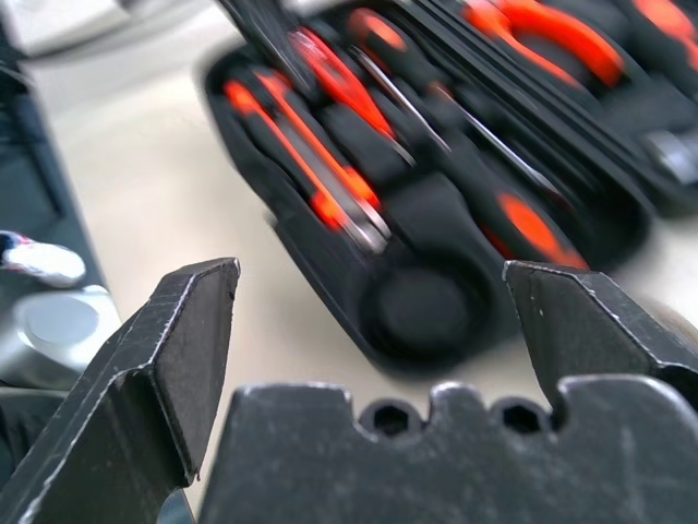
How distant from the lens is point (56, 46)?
35.2 cm

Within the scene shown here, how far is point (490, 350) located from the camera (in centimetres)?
16.5

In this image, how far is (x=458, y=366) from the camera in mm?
166

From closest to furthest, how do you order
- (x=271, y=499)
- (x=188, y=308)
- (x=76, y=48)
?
(x=271, y=499)
(x=188, y=308)
(x=76, y=48)

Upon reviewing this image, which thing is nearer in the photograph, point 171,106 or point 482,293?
point 482,293

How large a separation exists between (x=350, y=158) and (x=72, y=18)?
319mm

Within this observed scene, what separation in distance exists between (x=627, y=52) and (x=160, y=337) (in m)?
0.288

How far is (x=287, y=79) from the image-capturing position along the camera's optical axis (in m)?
0.266

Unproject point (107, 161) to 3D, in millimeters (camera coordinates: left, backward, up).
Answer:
(154, -278, 64)

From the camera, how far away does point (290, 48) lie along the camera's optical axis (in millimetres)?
273

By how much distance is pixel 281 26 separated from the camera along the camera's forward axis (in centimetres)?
27.9

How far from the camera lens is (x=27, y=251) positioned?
106.1cm

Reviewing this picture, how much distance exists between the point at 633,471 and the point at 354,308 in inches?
5.49

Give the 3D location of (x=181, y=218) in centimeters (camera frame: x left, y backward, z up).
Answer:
(9.4, -24.8, 2.3)

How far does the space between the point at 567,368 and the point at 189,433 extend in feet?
0.219

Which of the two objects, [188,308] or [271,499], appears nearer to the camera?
[271,499]

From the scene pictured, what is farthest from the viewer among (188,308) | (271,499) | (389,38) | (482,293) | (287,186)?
(389,38)

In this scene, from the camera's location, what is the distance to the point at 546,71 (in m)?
0.235

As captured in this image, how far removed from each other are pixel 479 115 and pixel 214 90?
156mm

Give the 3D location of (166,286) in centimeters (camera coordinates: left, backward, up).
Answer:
(3.1, -7.4, -0.5)

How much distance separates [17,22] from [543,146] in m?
0.447

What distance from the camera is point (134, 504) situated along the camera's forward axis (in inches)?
2.37

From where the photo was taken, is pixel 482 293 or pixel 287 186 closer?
pixel 482 293
